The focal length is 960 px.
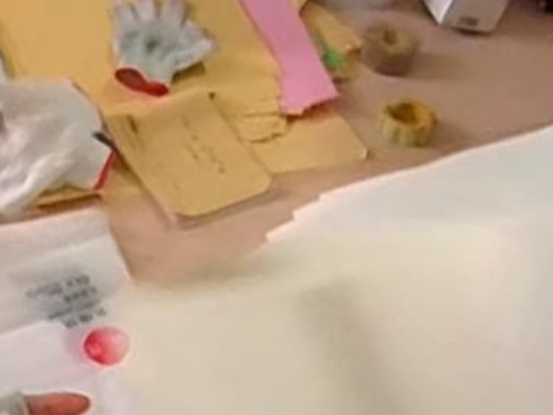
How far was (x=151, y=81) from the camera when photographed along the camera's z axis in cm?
111.9

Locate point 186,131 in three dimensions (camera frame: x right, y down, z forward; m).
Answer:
(-0.102, -0.085, 1.075)

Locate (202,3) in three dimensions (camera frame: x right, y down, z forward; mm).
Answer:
(-98, -266, 1262)

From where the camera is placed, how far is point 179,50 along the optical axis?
3.813 ft

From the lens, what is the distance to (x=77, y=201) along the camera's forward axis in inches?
38.73

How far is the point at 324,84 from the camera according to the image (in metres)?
1.185

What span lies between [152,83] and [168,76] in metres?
0.024

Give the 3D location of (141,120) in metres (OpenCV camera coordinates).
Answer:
(-0.153, -0.098, 1.074)

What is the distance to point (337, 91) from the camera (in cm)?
118.4

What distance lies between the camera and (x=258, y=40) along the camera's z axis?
1.218 metres

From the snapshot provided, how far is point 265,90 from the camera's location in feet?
3.770

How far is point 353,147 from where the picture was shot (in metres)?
1.111

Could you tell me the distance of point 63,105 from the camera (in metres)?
0.998

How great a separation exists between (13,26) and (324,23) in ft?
1.338

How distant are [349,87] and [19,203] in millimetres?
450
